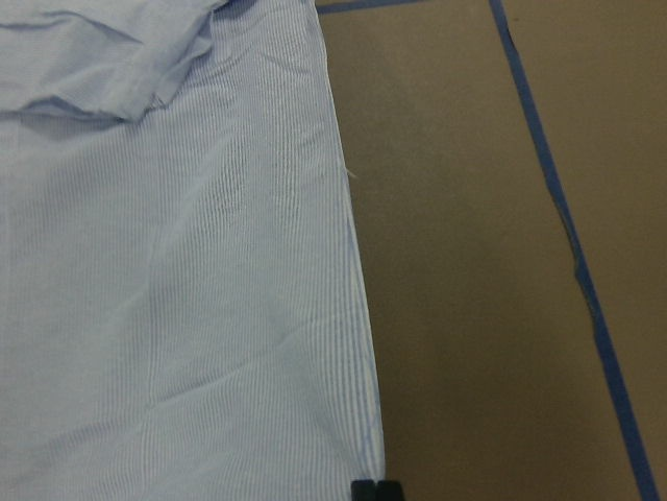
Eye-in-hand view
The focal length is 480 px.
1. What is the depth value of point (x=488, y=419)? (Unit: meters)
0.285 meters
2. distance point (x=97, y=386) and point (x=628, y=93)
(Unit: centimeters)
42.5 centimeters
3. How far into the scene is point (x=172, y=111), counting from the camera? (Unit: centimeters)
37.0 centimeters
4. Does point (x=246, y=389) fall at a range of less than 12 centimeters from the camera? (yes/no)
no
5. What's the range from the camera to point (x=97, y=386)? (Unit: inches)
11.7 inches
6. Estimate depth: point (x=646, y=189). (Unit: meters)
0.333 meters
